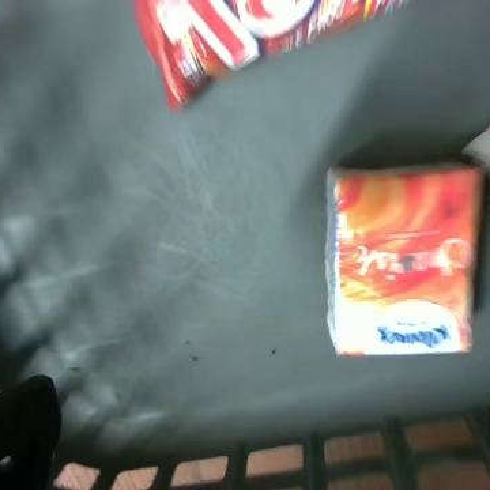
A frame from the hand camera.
To reach the orange packet, does the red wrapper need to go left or right, judging by the image? Right.
In image coordinates, must the orange packet move up or down to reach the red wrapper? Up.
